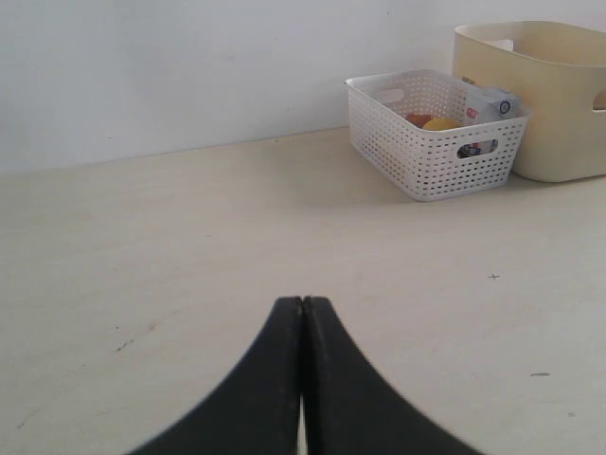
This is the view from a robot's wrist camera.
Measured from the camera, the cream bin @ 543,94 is 0.521m away.
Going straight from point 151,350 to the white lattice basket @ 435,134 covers 0.339m.
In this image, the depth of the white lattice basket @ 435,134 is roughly 0.487m.
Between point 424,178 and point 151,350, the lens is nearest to point 151,350.
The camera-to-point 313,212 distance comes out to 0.528m.
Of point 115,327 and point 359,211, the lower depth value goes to point 115,327.
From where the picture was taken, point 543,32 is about 0.693m away.
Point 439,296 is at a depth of 0.406m.
